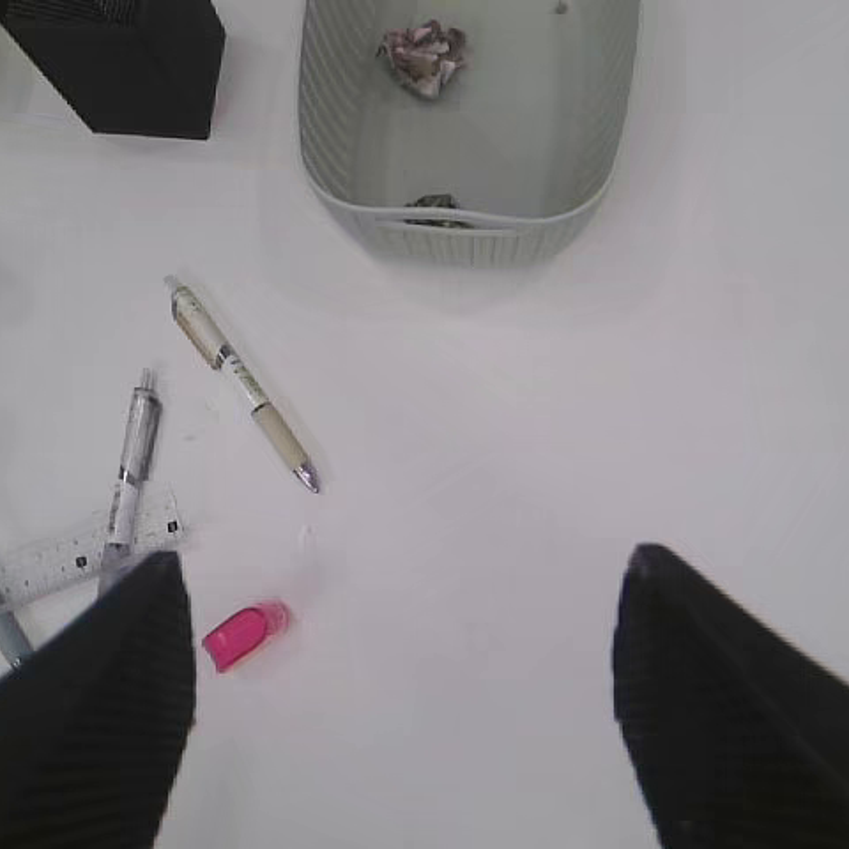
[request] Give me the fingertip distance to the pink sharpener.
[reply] 31.1 cm.
